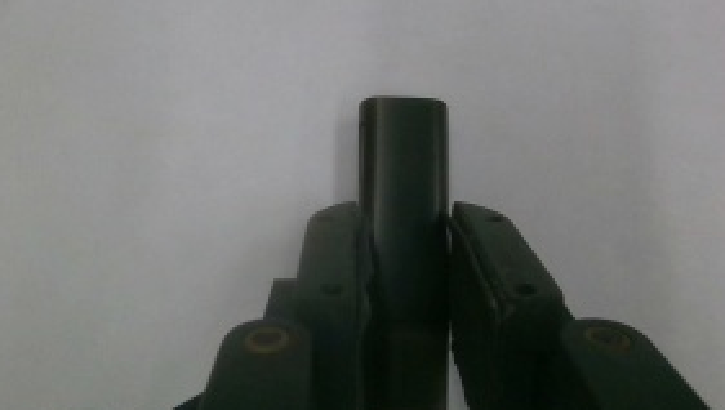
Q: What's the distance to the spot at pixel (21, 235) from the camera position? (Unit: metres)
A: 0.110 metres
Q: What's the distance to the small dark block at pixel (401, 205) from the camera position? (Unit: metres)
A: 0.098 metres
Q: What's the distance to the spot at pixel (563, 104) from the camera position? (Unit: metres)
A: 0.129 metres
Q: What's the distance to the spot at pixel (406, 282) from the camera position? (Unit: metres)
A: 0.091 metres
